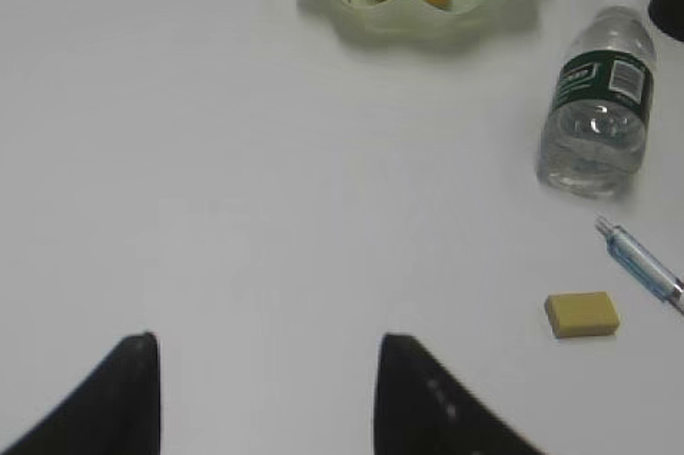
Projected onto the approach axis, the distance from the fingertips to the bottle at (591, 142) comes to 305 mm.
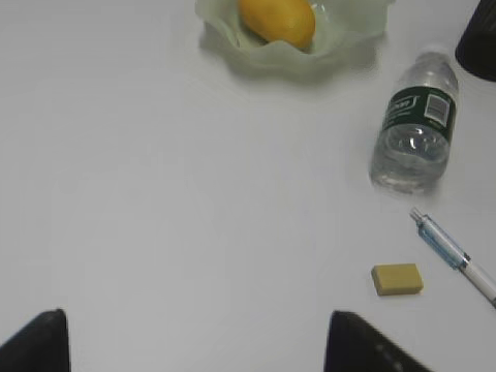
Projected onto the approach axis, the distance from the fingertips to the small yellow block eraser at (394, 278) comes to 245 mm.
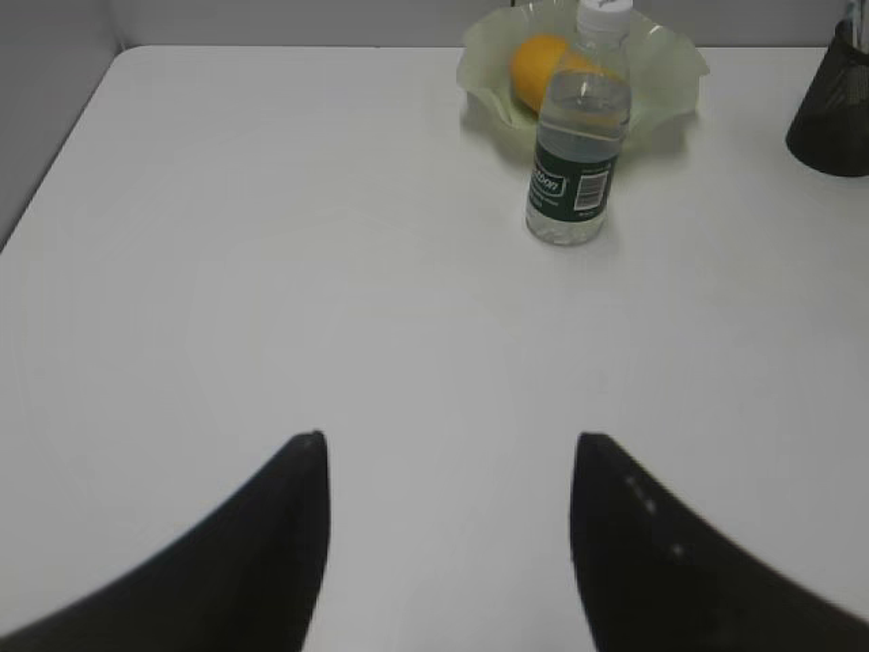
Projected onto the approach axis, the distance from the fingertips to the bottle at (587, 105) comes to 334 mm.
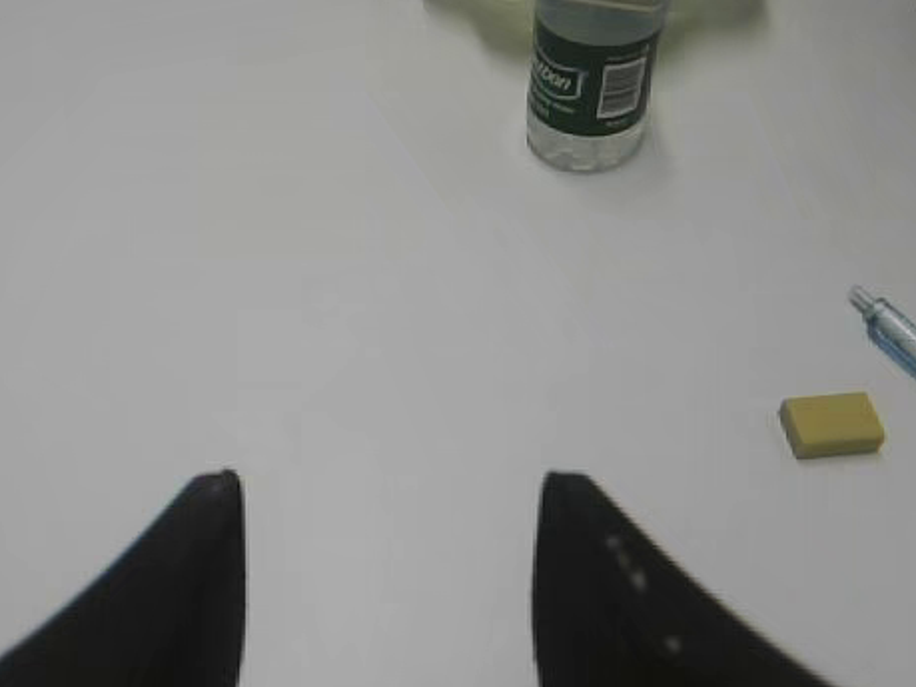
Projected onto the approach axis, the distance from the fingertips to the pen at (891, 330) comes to 277 mm.
